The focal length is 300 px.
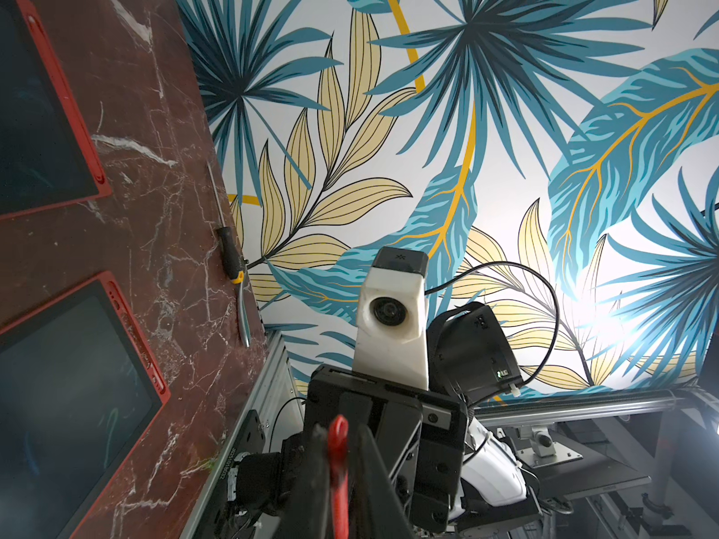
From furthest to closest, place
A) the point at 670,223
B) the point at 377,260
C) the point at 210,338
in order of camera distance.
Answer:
the point at 670,223
the point at 210,338
the point at 377,260

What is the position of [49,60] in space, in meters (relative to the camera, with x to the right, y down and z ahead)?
(-0.257, -0.161, 0.233)

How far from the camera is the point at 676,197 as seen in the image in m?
0.59

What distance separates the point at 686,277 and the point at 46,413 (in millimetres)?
984

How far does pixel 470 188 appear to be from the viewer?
59.3cm

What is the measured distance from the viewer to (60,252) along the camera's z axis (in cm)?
22.5

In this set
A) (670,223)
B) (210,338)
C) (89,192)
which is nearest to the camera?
(89,192)

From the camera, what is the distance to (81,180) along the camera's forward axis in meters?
0.25

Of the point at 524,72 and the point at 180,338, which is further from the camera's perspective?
the point at 524,72

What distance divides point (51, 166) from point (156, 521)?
0.32 metres

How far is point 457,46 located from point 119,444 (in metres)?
0.68

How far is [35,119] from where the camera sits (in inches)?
8.50

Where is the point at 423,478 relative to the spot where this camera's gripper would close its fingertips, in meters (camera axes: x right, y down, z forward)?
(0.045, 0.071, 0.094)

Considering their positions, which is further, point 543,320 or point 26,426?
point 543,320

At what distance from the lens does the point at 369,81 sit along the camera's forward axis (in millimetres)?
536

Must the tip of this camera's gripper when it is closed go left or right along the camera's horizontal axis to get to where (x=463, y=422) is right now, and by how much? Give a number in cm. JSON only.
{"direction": "right", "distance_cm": 6.7}

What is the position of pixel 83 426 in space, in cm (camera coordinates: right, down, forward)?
(-21.6, 11.6, 22.3)

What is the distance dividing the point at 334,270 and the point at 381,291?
500 mm

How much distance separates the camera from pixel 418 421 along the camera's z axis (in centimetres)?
16.7

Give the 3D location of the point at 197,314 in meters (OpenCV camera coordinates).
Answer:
(-0.219, 0.057, 0.395)

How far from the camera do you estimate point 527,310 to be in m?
0.68

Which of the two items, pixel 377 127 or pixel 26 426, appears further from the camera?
pixel 377 127

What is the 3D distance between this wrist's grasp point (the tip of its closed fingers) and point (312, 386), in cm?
10.1

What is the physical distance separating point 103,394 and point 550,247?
72.3 centimetres

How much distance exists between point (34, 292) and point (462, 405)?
1.004 ft

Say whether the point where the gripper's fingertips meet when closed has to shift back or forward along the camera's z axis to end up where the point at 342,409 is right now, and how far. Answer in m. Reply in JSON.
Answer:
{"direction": "forward", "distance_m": 0.077}

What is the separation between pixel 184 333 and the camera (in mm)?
361
